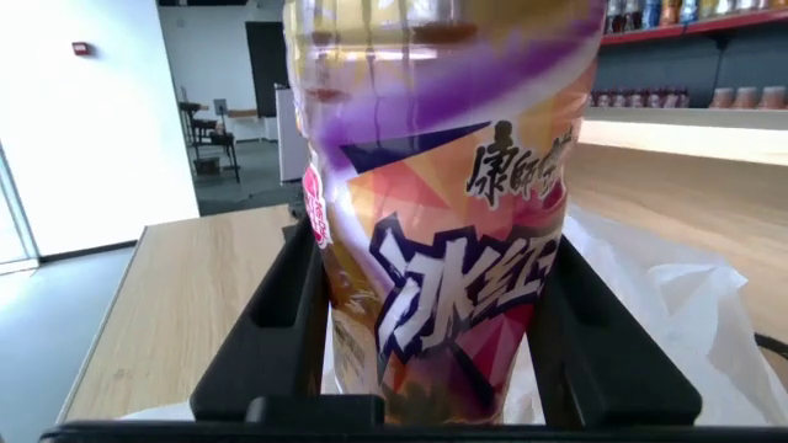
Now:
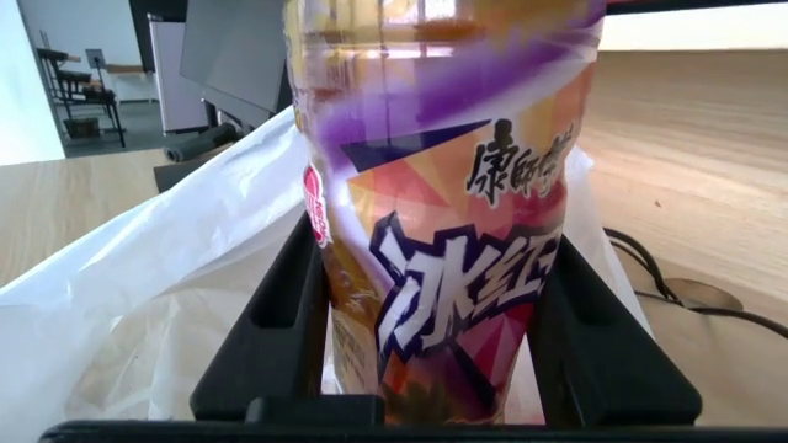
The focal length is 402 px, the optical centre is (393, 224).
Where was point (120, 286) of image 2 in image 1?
hidden
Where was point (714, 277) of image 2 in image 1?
out of view
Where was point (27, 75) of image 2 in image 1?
[171, 125]
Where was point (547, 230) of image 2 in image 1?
on the gripper
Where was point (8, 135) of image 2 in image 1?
[154, 175]
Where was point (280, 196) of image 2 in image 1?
hidden
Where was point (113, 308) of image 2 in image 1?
hidden
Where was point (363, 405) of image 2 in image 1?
on the gripper
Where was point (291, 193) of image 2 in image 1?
hidden
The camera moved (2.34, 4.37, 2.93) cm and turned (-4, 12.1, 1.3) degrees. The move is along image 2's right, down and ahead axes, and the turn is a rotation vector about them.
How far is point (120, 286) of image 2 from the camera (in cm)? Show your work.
Match in image 1: hidden, so can't triangulate
Estimated depth ≈ 17.5 cm
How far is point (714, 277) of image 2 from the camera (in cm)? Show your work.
Match in image 1: out of view, so can't triangulate
Estimated depth ≈ 26.7 cm
